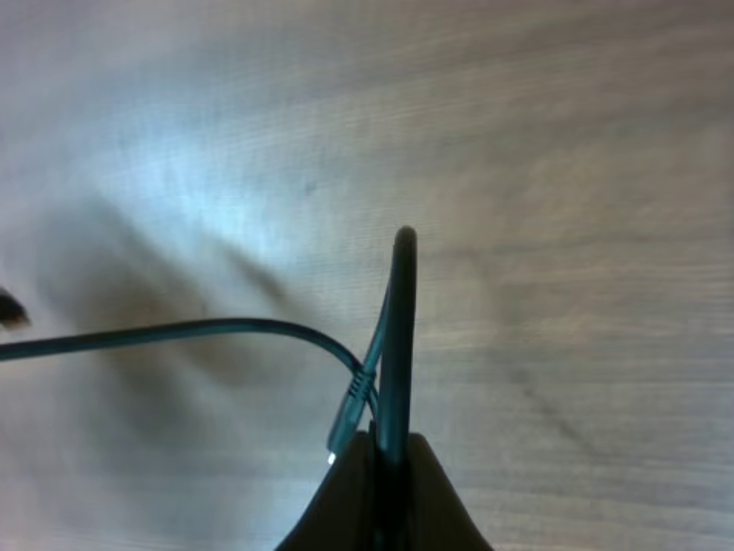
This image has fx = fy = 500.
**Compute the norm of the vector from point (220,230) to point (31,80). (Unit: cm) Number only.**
18.6

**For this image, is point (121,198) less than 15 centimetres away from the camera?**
no

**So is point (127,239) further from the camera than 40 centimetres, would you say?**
no

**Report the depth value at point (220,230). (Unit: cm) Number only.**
32.1

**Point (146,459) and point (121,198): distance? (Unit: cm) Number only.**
18.7

